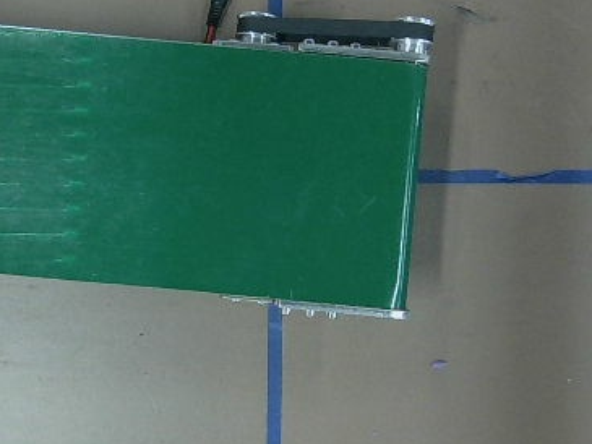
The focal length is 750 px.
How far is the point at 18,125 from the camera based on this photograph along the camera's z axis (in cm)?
44.1

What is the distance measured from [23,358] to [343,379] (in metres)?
0.222

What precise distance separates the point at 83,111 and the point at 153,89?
4.4 cm

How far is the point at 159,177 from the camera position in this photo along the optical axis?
0.446m

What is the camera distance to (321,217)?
0.452 m

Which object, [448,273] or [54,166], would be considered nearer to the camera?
[54,166]

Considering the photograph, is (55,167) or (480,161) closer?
(55,167)

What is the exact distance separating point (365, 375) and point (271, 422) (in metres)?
0.073

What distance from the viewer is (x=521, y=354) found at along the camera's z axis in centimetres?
53.5

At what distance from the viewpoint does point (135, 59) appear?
1.454 ft

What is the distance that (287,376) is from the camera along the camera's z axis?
52.5 centimetres

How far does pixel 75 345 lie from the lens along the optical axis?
0.516 meters

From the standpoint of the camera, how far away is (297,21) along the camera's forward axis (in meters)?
0.464

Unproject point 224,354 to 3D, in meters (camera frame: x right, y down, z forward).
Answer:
(-0.050, 0.092, 0.522)

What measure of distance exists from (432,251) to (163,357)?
201 millimetres

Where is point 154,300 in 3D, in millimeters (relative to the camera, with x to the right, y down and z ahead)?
(-98, 55, 518)

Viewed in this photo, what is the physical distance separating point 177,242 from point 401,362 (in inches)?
7.37

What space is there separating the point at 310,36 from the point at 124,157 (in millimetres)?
138

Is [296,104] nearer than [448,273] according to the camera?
Yes

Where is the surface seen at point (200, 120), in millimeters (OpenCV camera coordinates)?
(-58, -61, 447)

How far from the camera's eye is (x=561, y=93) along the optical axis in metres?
0.530
